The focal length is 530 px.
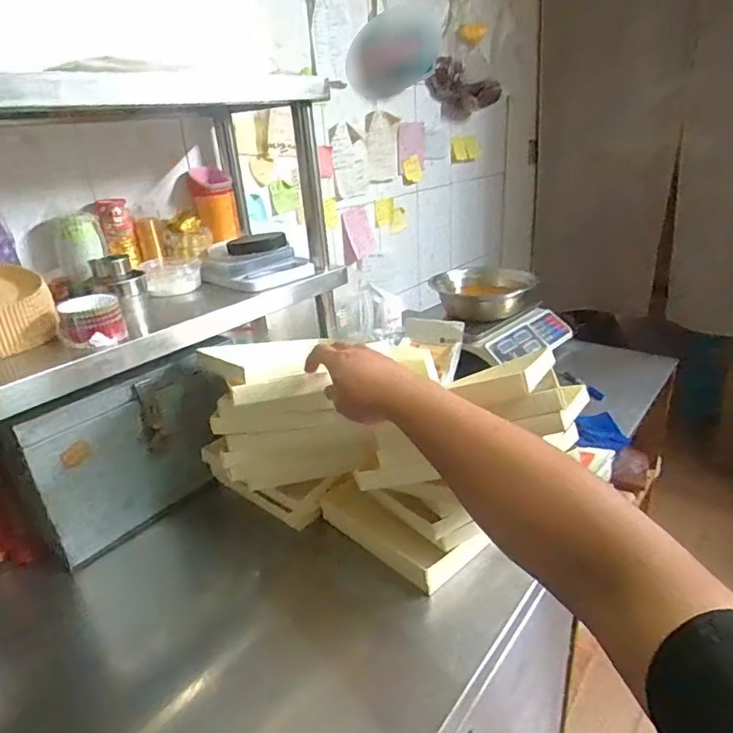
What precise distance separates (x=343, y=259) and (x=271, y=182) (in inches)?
11.48

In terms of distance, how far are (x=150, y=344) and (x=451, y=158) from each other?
4.153 feet

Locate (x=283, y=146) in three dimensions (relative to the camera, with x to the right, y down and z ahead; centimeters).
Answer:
(-18.6, -49.3, 119.1)

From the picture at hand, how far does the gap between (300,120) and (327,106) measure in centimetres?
42.4

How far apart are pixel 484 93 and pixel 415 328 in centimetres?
90.0

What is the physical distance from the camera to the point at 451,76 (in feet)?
4.989

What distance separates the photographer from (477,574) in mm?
740

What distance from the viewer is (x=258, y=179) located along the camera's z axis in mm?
1203

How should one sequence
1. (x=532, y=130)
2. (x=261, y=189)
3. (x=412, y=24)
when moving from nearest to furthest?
1. (x=261, y=189)
2. (x=412, y=24)
3. (x=532, y=130)

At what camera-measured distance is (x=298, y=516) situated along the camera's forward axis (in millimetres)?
789

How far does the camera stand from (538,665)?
1.086 meters

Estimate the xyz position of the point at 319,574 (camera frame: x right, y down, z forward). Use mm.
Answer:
(-68, 297, 759)

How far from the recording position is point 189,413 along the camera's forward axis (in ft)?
2.809

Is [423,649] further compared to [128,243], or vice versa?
[128,243]

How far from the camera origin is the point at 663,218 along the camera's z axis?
1975mm

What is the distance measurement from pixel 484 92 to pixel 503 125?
275mm

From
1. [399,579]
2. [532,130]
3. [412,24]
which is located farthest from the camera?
[532,130]

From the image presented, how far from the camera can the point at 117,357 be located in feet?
2.492

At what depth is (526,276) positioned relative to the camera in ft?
4.466

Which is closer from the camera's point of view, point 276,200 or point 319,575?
point 319,575

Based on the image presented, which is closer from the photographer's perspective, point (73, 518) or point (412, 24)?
point (73, 518)

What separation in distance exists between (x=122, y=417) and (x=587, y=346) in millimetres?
1027

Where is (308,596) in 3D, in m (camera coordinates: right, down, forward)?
(-0.080, 0.316, 0.730)
